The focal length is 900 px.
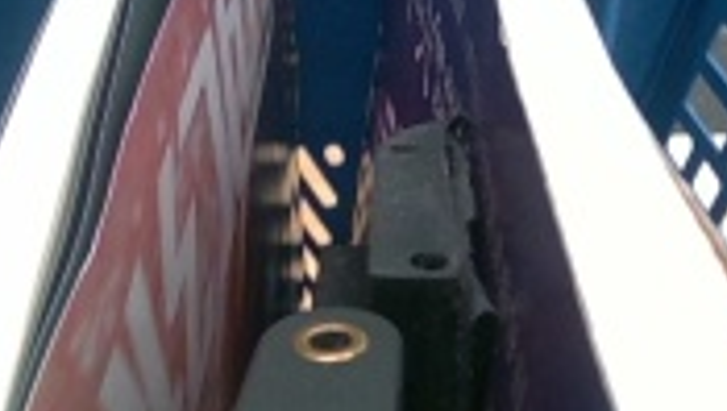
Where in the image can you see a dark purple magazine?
(650, 338)

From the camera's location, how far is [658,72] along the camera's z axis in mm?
276

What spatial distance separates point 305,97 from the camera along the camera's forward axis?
262mm

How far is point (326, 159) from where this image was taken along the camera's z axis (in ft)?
0.92

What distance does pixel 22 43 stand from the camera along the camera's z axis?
0.23m

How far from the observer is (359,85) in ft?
0.85
